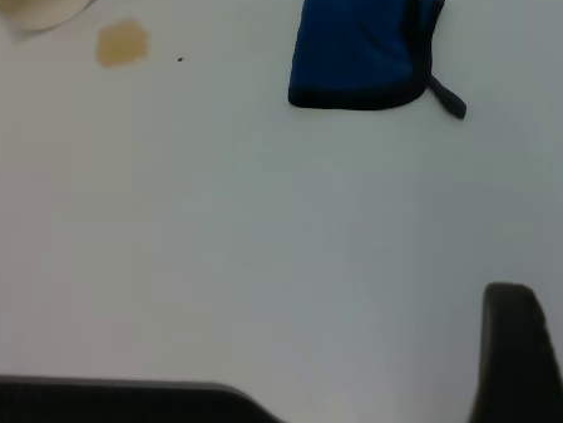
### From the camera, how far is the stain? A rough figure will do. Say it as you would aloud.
sixty centimetres

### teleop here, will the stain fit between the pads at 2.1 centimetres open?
no

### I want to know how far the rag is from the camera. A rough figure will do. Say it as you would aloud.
fifty-eight centimetres

